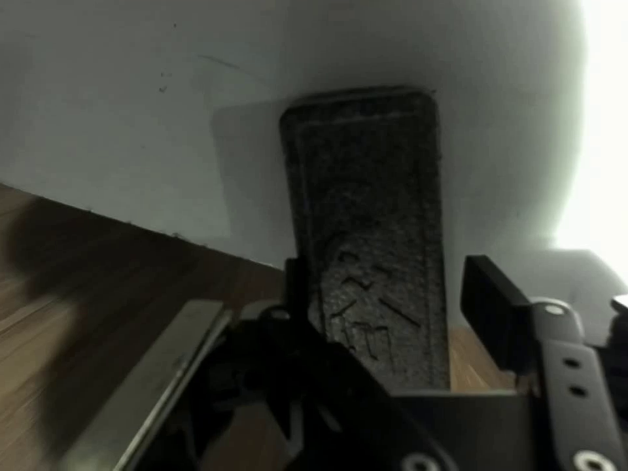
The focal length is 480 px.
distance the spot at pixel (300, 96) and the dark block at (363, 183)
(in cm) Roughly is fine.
5

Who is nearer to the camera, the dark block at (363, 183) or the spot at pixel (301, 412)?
spot at pixel (301, 412)

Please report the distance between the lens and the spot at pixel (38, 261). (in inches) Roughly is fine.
26

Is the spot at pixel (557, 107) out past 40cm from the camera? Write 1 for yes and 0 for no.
0

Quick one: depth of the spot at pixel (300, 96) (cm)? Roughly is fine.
18

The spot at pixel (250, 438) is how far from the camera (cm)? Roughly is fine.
51

